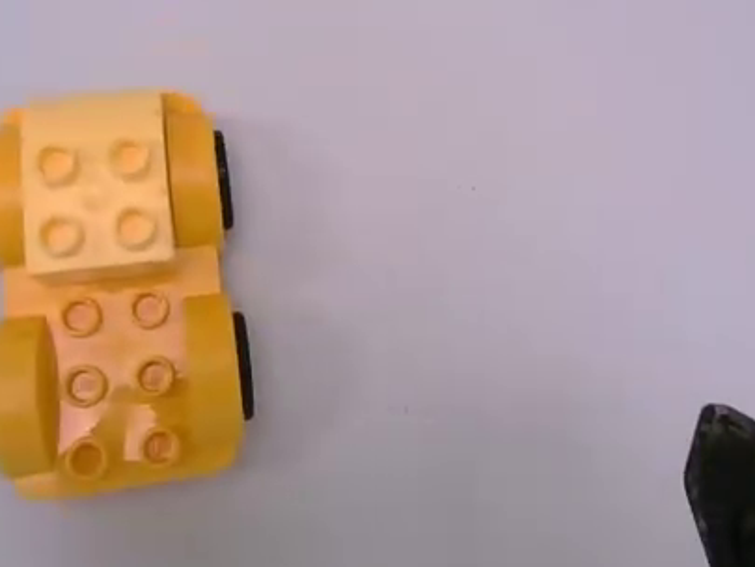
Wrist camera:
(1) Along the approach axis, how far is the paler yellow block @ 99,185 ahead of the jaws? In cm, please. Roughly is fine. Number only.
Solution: 8
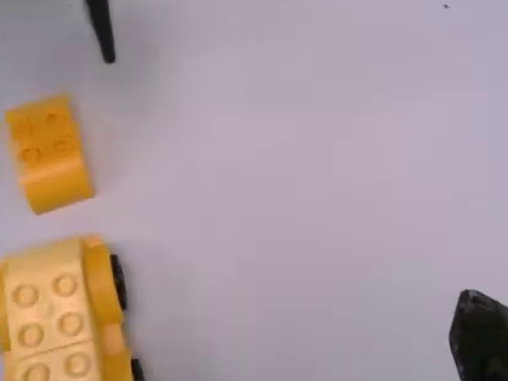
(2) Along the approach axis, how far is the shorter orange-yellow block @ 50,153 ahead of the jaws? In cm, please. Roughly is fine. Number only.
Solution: 14
